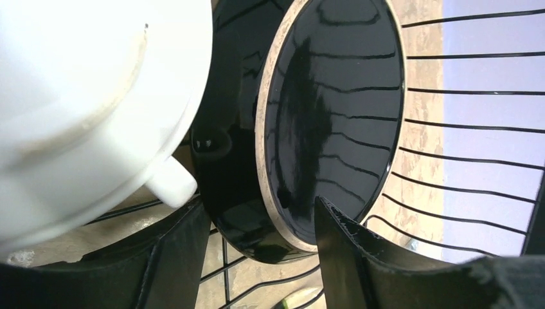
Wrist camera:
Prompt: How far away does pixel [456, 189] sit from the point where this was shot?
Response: 58.0 cm

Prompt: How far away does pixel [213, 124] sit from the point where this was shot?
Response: 12.2 cm

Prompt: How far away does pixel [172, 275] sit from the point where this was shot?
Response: 9.1 cm

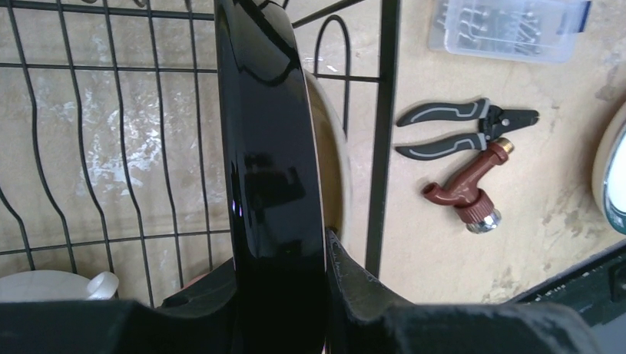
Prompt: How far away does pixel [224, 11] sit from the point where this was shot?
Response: 8.7 cm

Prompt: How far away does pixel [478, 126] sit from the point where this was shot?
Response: 35.1 cm

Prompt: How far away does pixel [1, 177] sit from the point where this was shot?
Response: 24.6 cm

